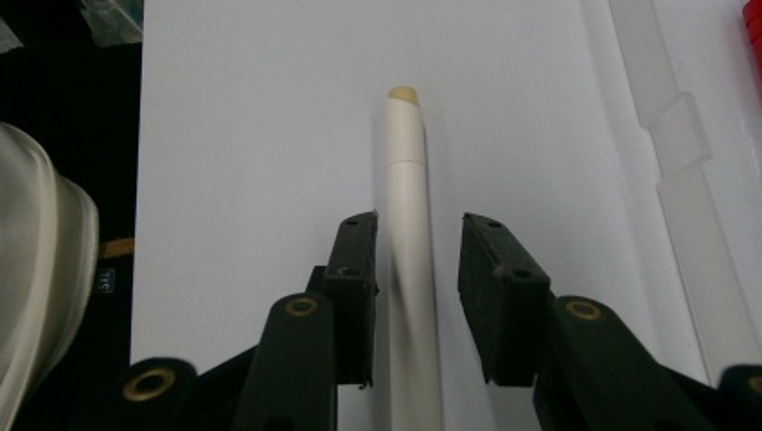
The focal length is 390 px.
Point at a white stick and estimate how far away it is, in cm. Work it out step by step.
Position in the image: (416, 397)
Opposite edges: (390, 260), (429, 258)
Size in the image = sqrt((429 - 390)^2 + (260 - 258)^2) = 39 px
True size ≈ 1.1 cm
Depth = focal length * true size / size in the image = 390 * 1.1 / 39 = 11.0 cm
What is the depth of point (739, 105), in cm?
13.9
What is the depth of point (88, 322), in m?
0.21
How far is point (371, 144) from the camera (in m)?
0.14
